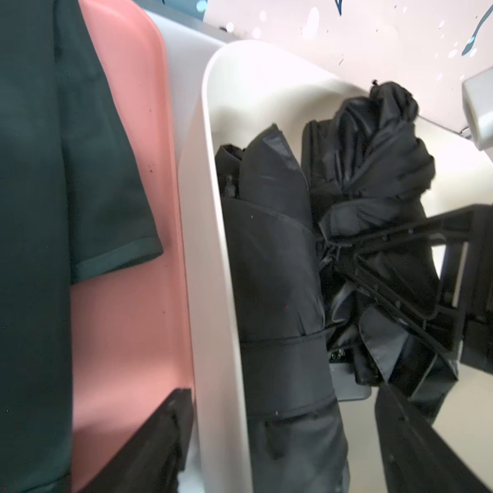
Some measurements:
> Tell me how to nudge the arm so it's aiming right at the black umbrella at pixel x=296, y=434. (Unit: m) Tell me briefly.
Just 0.005 m right and 0.029 m down.
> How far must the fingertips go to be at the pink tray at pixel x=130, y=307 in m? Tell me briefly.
0.096 m.
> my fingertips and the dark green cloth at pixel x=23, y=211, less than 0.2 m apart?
Yes.
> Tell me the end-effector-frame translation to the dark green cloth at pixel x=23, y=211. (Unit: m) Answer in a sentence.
Move 0.117 m left, 0.043 m up and 0.054 m forward.
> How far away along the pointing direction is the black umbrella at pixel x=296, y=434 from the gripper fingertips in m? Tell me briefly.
About 0.005 m along the axis.
